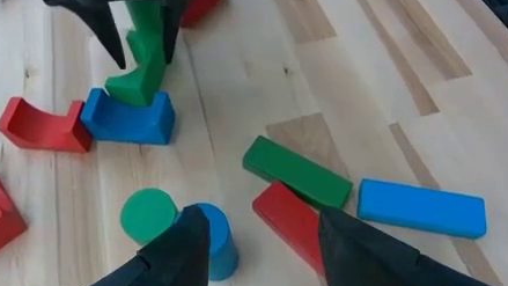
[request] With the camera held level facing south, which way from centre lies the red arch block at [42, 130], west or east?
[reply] east
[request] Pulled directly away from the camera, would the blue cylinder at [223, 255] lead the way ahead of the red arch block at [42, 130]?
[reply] no
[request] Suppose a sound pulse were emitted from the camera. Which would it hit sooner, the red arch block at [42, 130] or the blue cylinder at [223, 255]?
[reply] the blue cylinder
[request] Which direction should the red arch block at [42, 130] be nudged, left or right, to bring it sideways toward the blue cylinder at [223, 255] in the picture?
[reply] right
